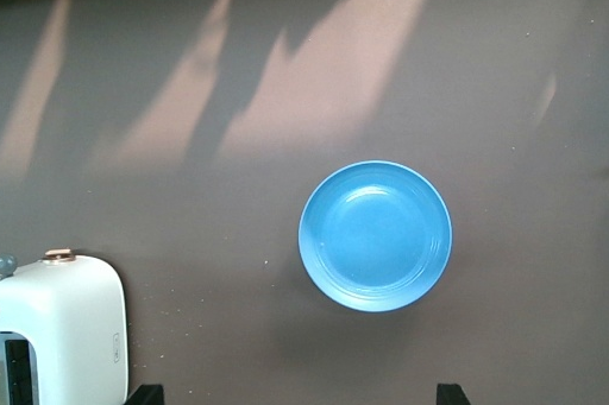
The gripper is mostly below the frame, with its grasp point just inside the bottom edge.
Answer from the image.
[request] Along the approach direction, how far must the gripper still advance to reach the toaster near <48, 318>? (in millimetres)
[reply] Approx. 306 mm.
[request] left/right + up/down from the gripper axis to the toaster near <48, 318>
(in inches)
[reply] The alignment correction needed for the toaster near <48, 318> in the end effector's frame is 11.2 in to the left and 2.7 in down.
